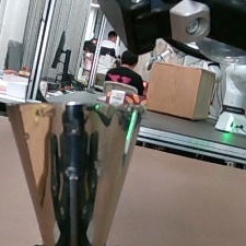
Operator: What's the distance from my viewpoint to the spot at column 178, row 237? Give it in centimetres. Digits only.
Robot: 52.2
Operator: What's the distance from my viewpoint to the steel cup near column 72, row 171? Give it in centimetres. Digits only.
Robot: 11.8
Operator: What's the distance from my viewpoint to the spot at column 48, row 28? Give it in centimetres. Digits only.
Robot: 180.7
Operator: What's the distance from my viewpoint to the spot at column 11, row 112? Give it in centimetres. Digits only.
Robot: 12.4
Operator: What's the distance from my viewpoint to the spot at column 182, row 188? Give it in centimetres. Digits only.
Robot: 78.8
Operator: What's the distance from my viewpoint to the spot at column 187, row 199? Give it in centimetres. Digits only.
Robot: 72.1
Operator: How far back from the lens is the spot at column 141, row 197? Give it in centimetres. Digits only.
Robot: 66.5
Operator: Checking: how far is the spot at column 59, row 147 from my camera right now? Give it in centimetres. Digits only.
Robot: 11.6
